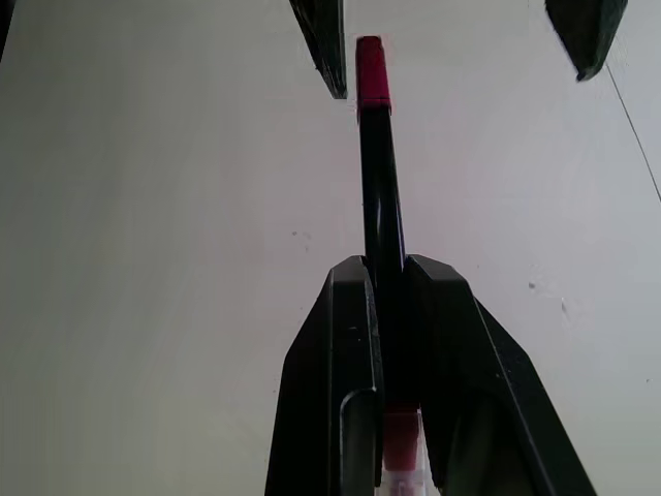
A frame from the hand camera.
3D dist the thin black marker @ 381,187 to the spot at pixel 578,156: 22.2 cm
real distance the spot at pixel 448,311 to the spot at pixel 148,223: 14.7 cm
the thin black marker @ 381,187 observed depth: 9.8 cm
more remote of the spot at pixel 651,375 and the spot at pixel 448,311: the spot at pixel 651,375
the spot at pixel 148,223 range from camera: 17.6 cm
